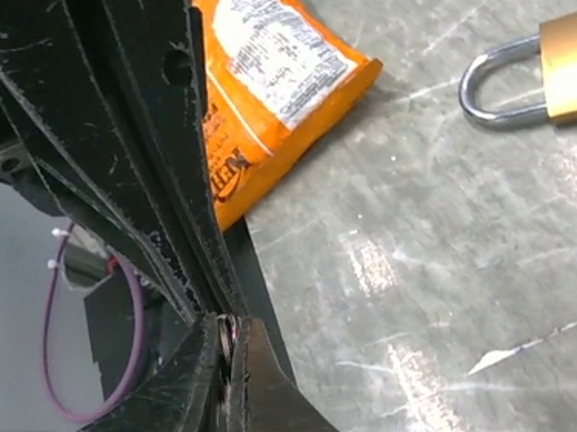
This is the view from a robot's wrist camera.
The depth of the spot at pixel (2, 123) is 18.1cm.
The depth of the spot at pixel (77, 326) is 50.8cm.
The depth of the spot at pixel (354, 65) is 41.8cm.
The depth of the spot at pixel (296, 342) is 39.3cm.
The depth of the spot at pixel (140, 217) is 15.1cm.
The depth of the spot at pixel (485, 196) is 36.5cm.
